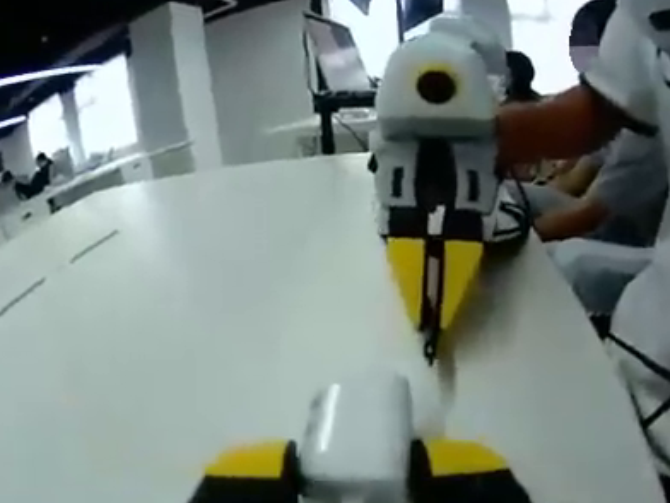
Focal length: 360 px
Depth of point x=446, y=170 from the viewer? -> 24.0 cm
camera to point x=318, y=89 distance pls -> 91.5 cm
Distance of point x=303, y=125 from camera < 100 cm? Answer yes or no. -> no
Answer this for the image: point x=84, y=310 closer to the camera than point x=250, y=9? Answer yes or no. -> yes
Q: distance between point x=103, y=77 and point x=250, y=9? -> 254.4 cm
